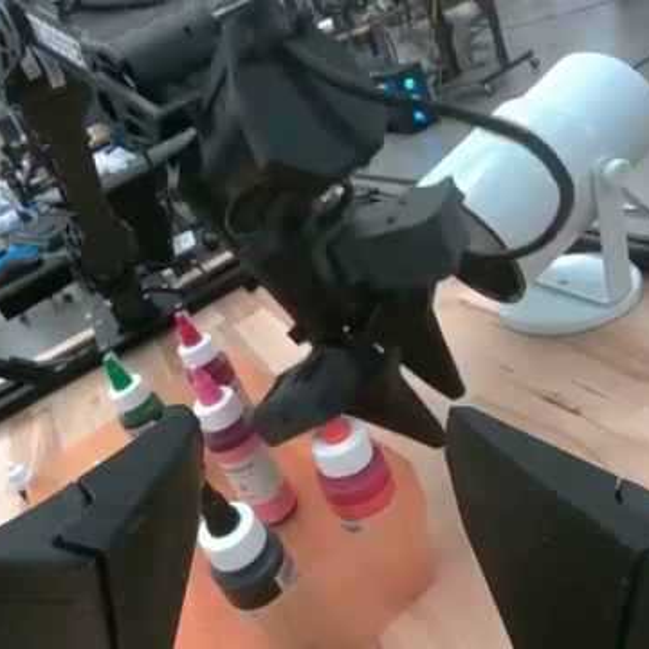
**Question:** If a sheet were pulled sideways across the picture so it covered the big white cylinder at column 590, row 107 before the dark food coloring bottle at column 255, row 570, which side would it come from, left or right?
**Answer:** Right

**Question:** If you removed whichever of the dark food coloring bottle at column 255, row 570 or the big white cylinder at column 590, row 107 is further left in the image, which would remain?
**Answer:** The big white cylinder

**Question:** Would a camera move just long enough to touch the big white cylinder at column 590, row 107 be too short to touch the dark food coloring bottle at column 255, row 570?
**Answer:** No

